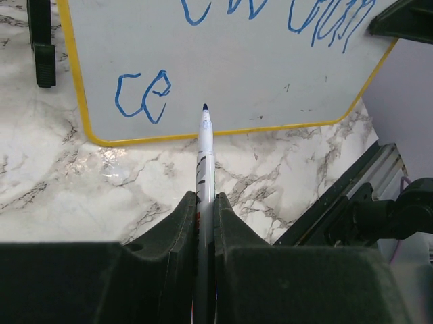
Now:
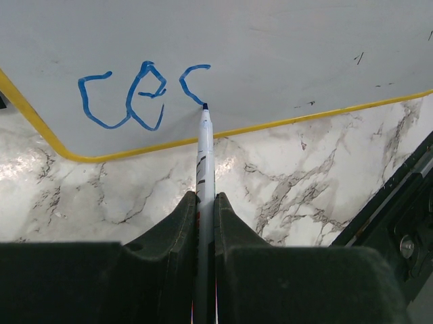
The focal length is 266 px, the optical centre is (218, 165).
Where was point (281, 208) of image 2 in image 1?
[240, 200]
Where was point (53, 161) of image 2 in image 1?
[75, 131]
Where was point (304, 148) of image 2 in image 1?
[256, 158]
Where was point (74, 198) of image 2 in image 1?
[87, 160]
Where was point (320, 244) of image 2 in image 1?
[271, 235]
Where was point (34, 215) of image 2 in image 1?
[56, 167]
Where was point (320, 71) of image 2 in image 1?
[263, 87]
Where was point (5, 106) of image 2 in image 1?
[54, 85]
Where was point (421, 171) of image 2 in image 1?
[347, 195]
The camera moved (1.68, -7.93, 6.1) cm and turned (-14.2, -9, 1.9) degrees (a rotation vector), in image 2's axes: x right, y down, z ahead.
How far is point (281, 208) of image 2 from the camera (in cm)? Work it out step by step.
Same point in image 1: (240, 200)
Lens distortion: small
Without the rotation = (240, 200) rotated by (14.2, 9, -1.9) degrees = (283, 132)
Parallax in y = 132 - 208 = -76 px
Pixels from centre = 132 - 165 = -33 px
Depth = (focal length * move down - pixels from centre * move ahead) / parallax = (266 * (-7.93) - (-33) * 6.1) / (-76) = (-2109.38 - (-201.3)) / (-76) = -1908.08 / (-76) = 25.1 cm
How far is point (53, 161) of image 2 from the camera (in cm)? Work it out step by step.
Same point in image 1: (75, 131)
Lens distortion: small
Without the rotation = (75, 131) rotated by (14.2, 9, -1.9) degrees = (116, 69)
Parallax in y = 69 - 161 = -92 px
Pixels from centre = 69 - 165 = -96 px
Depth = (focal length * move down - pixels from centre * move ahead) / parallax = (266 * (-7.93) - (-96) * 6.1) / (-92) = (-2109.38 - (-585.6)) / (-92) = -1523.78 / (-92) = 16.6 cm
